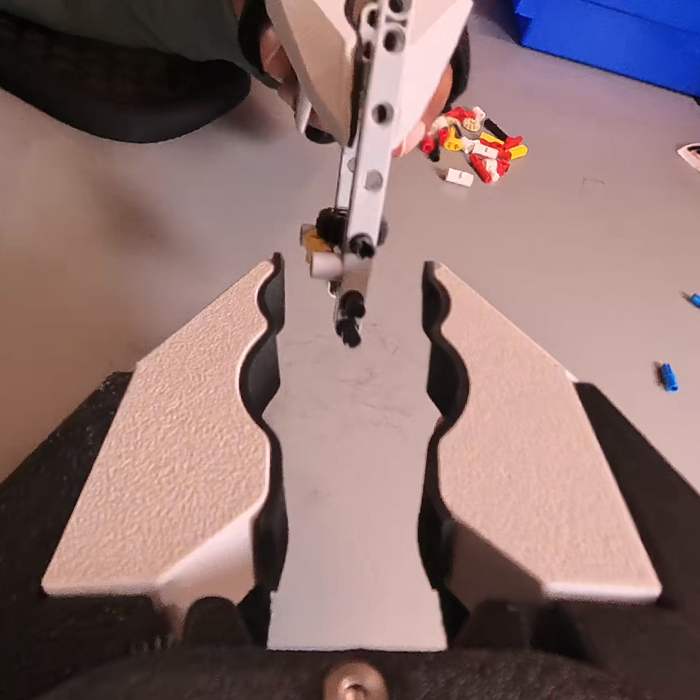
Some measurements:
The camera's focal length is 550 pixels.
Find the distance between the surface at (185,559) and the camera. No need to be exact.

about 7 cm

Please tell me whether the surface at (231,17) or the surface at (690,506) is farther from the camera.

the surface at (231,17)

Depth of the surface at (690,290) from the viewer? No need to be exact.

about 32 cm

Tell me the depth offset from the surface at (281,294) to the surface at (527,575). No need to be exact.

about -6 cm

